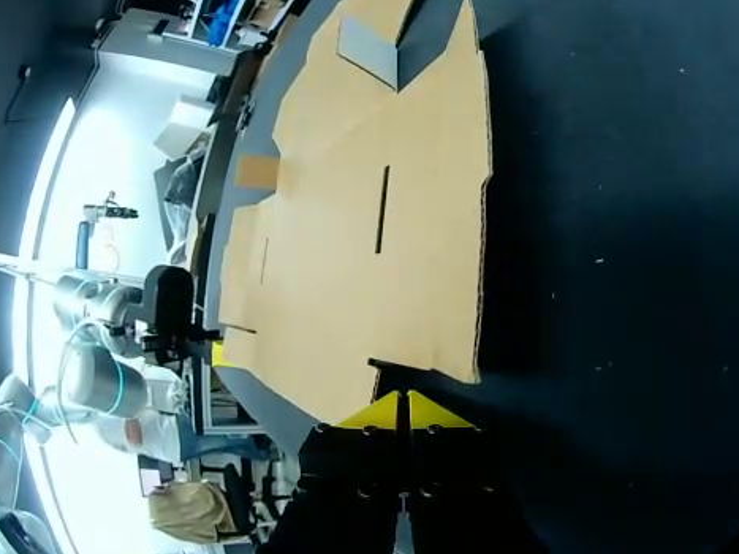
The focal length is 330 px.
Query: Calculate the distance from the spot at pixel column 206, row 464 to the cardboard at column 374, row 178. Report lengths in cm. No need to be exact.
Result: 282
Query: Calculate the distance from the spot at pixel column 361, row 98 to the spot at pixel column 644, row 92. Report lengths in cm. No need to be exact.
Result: 17
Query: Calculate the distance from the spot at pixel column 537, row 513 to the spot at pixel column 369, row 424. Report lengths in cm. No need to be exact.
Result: 6
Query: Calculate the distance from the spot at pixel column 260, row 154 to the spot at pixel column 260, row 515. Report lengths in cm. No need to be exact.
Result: 313
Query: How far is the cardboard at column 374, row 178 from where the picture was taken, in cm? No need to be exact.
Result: 17
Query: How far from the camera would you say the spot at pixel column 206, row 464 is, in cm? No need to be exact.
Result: 212
